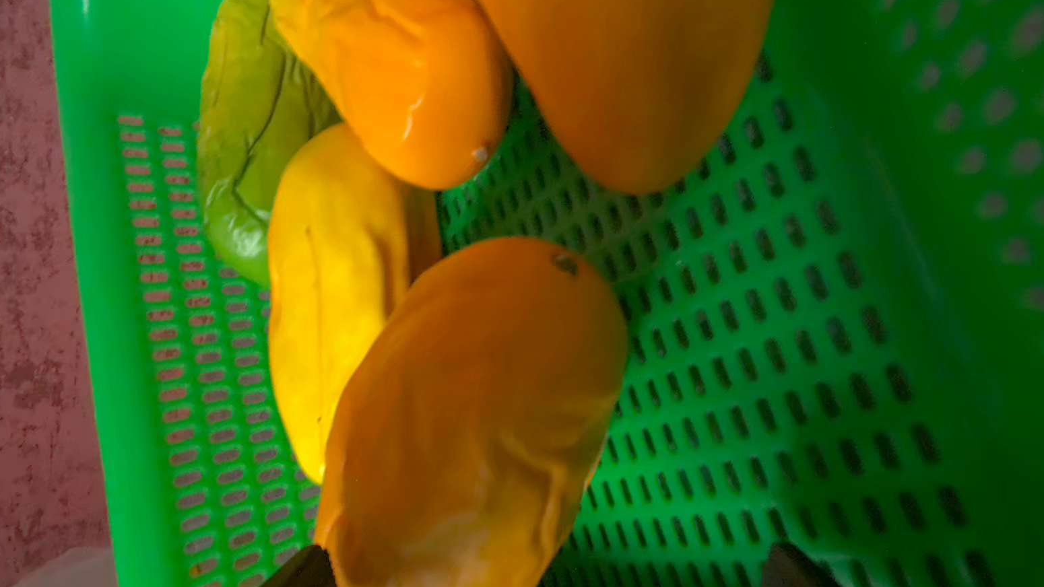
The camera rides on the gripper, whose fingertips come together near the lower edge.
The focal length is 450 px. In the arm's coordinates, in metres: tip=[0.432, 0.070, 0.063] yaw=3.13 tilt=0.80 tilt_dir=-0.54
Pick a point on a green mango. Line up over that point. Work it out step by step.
Green mango: at (266, 104)
Spot straight below the gripper: (561, 567)
Offset right in the picture ≈ -0.135 m
Offset up in the picture ≈ 0.115 m
Picture right, in the arm's axes = (cos(yaw), sin(yaw)) = (cos(3.13), sin(3.13)) = (-1.000, 0.012)
Picture up, in the arm's axes = (-sin(yaw), cos(yaw)) = (-0.012, -1.000)
Move = offset right * picture right + offset up * picture up = -0.135 * (-1.000, 0.012) + 0.115 * (-0.012, -1.000) = (0.134, -0.117) m
Goal = tip + move = (0.432, 0.070) + (0.134, -0.117) = (0.566, -0.047) m
Length of the move = sqrt(0.134^2 + (-0.117)^2) = 0.178 m
Lined up already (within 0.02 m)? 0.178 >= 0.02, so no
